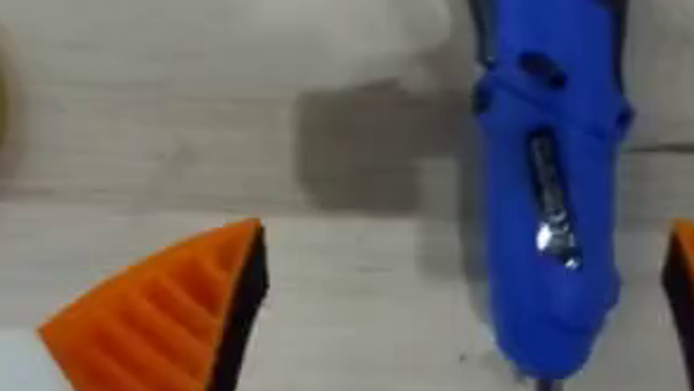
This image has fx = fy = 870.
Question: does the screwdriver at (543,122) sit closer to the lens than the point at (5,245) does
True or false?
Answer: True

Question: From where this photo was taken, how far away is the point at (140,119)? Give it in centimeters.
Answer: 34.2 centimeters

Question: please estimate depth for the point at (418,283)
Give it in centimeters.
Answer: 35.0 centimeters

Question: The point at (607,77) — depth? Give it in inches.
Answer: 11.5 inches

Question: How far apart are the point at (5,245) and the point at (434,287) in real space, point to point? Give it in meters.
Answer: 0.170 meters

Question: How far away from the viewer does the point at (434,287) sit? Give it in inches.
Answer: 13.8 inches

